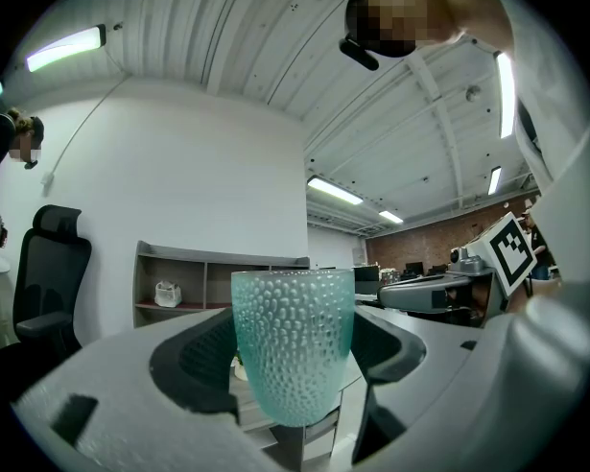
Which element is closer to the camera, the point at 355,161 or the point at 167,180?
the point at 167,180

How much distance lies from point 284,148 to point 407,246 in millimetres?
5008

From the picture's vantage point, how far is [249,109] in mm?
1052

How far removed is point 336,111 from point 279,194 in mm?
1286

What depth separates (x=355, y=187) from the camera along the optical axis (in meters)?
2.809

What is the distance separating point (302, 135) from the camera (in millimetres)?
1345

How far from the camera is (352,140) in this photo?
1702 mm

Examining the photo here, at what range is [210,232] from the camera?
28.16 inches

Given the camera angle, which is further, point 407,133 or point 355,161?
point 355,161

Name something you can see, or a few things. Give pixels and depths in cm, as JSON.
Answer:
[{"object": "grey shelf", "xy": [177, 281], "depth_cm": 56.2}, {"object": "pale green dimpled cup", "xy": [294, 342], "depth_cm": 8.2}]

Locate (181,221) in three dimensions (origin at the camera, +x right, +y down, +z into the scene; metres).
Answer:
(-0.591, -0.080, 0.641)

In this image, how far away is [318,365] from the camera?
3.20 inches

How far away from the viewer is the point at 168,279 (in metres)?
0.541

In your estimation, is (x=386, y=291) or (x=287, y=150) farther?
(x=287, y=150)

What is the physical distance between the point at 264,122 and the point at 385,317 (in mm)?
1533

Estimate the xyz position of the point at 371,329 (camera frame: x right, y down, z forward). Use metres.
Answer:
(0.050, 0.060, 0.078)

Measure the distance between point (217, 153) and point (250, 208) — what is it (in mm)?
447

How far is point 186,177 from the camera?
2.258 ft
